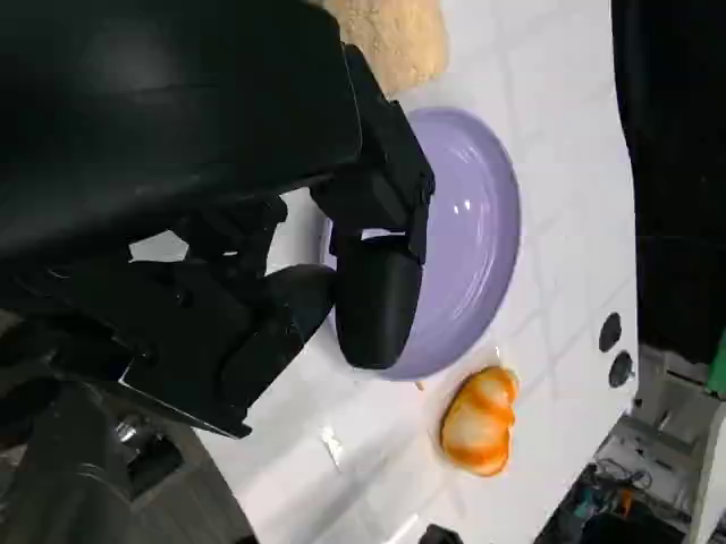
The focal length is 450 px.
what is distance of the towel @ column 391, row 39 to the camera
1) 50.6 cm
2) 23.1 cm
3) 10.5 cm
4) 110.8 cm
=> 2
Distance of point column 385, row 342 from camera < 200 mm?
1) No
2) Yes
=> 2
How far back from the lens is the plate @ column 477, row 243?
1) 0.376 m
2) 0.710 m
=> 1
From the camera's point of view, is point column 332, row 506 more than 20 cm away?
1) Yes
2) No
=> 1
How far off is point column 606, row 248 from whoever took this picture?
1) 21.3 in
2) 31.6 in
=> 1
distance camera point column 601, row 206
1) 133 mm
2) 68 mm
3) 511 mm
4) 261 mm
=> 3
